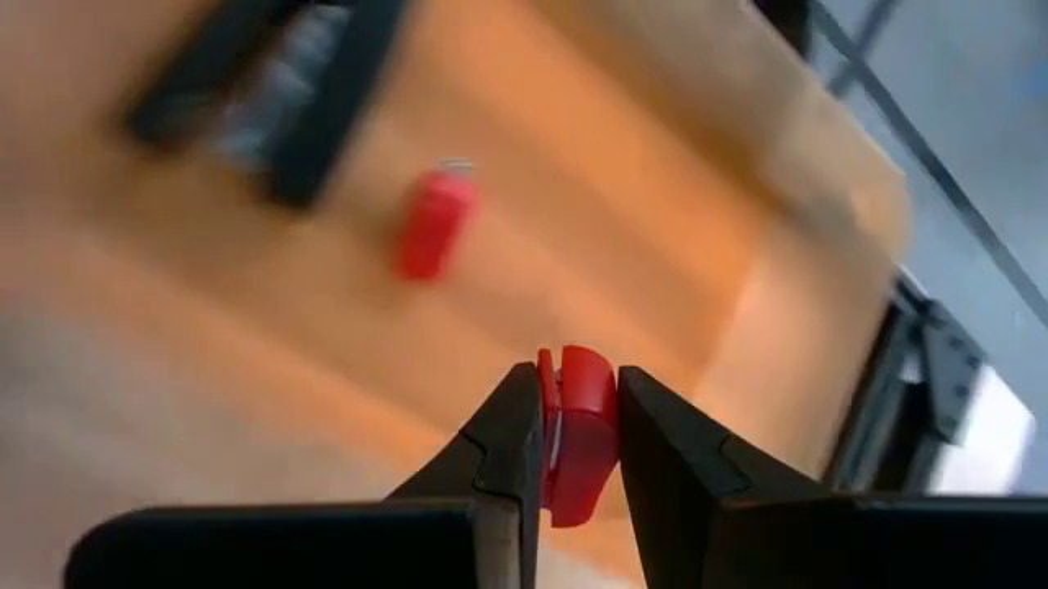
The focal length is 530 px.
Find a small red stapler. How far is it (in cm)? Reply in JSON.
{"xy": [572, 429], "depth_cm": 9.2}
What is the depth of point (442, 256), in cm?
18.9
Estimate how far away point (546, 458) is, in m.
0.09
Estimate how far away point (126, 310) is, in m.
0.16
